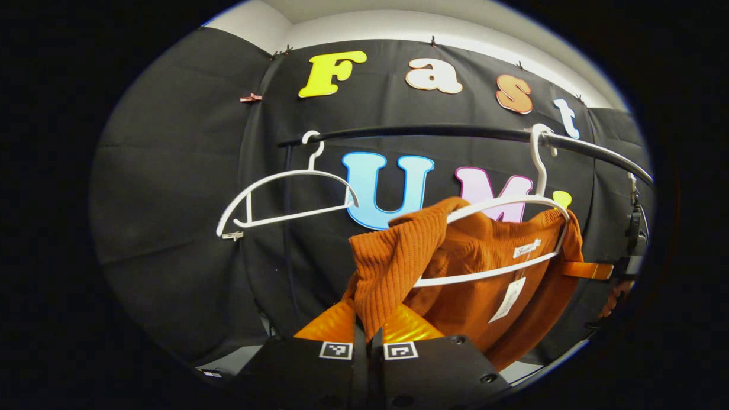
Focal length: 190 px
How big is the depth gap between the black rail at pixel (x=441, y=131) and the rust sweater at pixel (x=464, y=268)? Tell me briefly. I'd say 37 mm.
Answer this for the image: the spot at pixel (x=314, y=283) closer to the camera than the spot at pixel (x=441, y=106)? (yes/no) no
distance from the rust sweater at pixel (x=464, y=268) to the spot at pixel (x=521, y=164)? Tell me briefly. My estimate is 681 mm.
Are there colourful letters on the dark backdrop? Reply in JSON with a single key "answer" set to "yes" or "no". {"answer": "yes"}
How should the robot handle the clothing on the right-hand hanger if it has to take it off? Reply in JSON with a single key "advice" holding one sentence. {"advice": "Grip the fabric gently and ease one shoulder off the hanger at a time, without yanking or stretching it."}
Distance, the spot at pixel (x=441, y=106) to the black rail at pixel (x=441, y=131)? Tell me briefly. roughly 546 mm
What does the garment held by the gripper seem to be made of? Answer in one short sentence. It seems to be made of a ribbed knit fabric.
